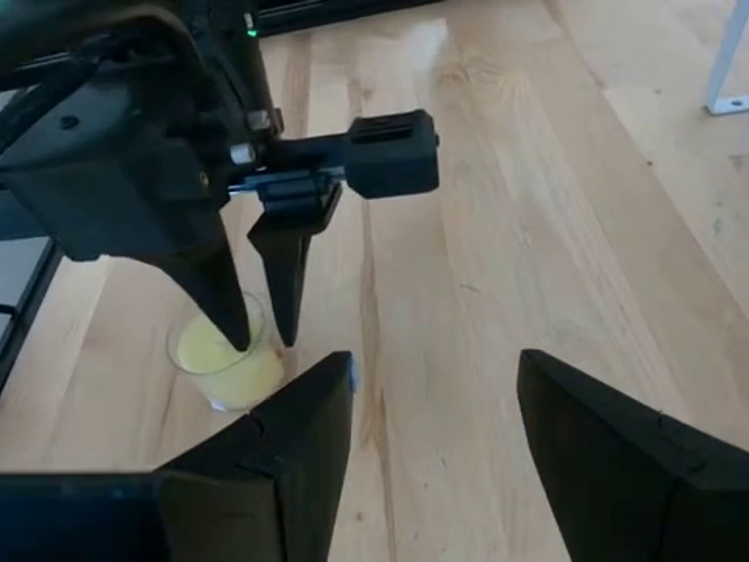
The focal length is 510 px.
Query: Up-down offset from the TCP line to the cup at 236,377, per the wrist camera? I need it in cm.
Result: Down 7.7 centimeters.
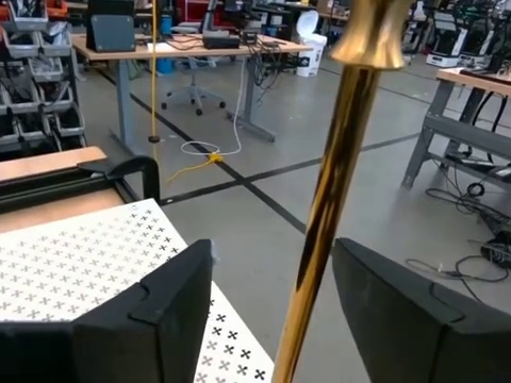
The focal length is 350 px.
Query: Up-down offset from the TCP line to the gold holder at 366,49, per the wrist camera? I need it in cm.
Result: Up 5.8 centimeters.
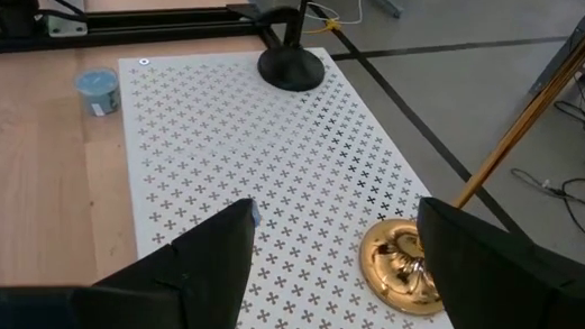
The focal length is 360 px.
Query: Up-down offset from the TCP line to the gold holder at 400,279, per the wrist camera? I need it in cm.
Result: Down 9.6 centimeters.
